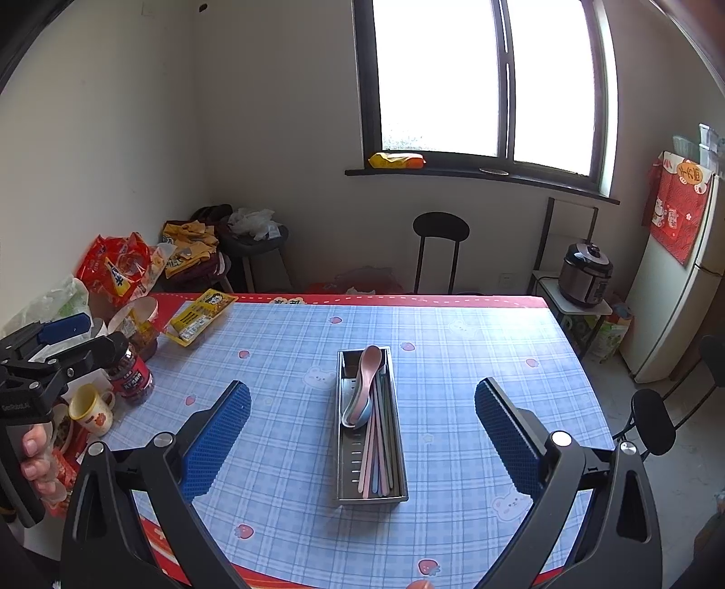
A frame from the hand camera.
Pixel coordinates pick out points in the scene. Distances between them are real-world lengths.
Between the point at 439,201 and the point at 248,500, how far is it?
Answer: roughly 132.6 centimeters
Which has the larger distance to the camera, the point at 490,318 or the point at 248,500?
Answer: the point at 490,318
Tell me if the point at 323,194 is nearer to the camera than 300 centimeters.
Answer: yes
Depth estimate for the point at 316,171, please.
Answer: roughly 121.5 centimeters
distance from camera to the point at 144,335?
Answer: roughly 56.3 centimeters
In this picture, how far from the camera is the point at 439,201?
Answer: roughly 124.0 centimeters
